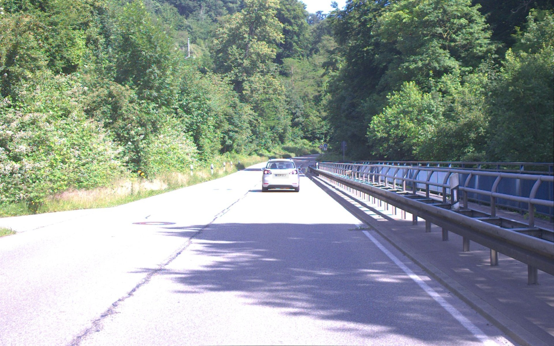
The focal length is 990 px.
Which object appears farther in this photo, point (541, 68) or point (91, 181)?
point (541, 68)

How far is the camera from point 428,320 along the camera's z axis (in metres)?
8.25

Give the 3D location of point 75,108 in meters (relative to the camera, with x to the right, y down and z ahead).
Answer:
(-7.80, -2.37, 38.65)

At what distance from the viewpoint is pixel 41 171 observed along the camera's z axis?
2938 cm

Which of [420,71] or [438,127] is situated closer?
[438,127]

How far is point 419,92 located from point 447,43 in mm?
9704

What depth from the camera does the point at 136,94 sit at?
43713 mm

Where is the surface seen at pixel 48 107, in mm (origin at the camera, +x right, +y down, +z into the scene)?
(-8517, -2308, 37090)

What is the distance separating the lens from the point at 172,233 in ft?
59.5

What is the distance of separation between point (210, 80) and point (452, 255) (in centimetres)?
6775

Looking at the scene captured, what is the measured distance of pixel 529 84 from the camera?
1733 inches

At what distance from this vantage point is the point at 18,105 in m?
33.1

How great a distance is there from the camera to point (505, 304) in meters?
8.85

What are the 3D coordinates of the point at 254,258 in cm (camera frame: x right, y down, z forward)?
(-29, 120, 1344)

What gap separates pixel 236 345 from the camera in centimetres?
702

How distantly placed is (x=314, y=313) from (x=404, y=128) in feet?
206

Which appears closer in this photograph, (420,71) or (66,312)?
(66,312)

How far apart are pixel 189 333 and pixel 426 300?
277 centimetres

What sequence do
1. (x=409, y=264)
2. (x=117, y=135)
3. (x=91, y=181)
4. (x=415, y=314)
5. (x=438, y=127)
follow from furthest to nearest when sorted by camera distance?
(x=438, y=127) > (x=117, y=135) > (x=91, y=181) > (x=409, y=264) > (x=415, y=314)

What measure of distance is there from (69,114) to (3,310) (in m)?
30.9

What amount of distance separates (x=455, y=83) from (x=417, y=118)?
11.8ft

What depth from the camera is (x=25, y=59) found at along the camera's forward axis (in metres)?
33.0

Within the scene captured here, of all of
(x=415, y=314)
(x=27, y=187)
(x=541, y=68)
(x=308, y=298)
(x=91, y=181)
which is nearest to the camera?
(x=415, y=314)
